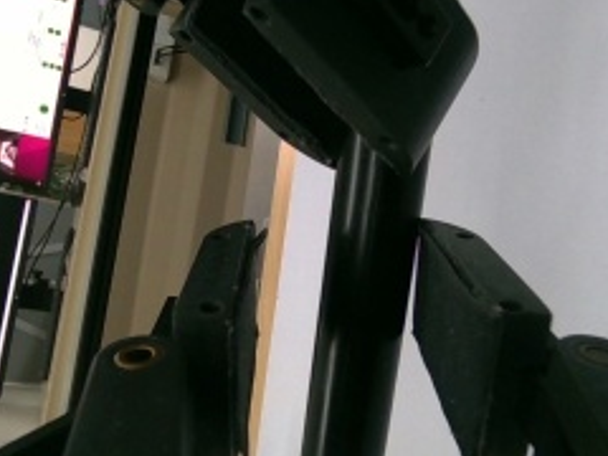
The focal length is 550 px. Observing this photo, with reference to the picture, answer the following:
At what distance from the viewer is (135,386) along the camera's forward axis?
0.209 feet

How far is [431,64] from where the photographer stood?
80 millimetres

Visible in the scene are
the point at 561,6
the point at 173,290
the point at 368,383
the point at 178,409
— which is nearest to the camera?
the point at 178,409

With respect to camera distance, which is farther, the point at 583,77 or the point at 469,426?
the point at 583,77

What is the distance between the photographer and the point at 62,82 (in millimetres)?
1696

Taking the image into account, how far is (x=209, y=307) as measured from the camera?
7.6cm

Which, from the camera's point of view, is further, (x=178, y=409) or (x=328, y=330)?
(x=328, y=330)

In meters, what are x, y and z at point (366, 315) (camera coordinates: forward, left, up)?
(0.100, -0.011, -0.016)

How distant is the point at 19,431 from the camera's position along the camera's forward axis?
1311 mm

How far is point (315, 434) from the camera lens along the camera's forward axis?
0.339 feet

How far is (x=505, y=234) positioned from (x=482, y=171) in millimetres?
35

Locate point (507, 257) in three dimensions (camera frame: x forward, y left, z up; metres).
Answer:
(0.226, -0.083, -0.012)

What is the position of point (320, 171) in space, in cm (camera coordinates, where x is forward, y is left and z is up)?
(41.2, -1.2, 4.2)

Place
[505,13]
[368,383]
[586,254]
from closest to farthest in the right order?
[368,383], [586,254], [505,13]

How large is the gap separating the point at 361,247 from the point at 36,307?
190.4cm

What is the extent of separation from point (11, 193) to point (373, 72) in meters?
1.846

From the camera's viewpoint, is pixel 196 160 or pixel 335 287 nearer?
pixel 335 287

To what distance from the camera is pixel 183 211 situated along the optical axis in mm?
1504

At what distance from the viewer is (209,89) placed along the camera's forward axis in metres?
1.556

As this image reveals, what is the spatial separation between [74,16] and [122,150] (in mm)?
835

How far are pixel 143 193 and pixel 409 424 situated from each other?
129.5 centimetres

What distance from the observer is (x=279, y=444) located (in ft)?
1.276

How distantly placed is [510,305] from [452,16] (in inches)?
1.64
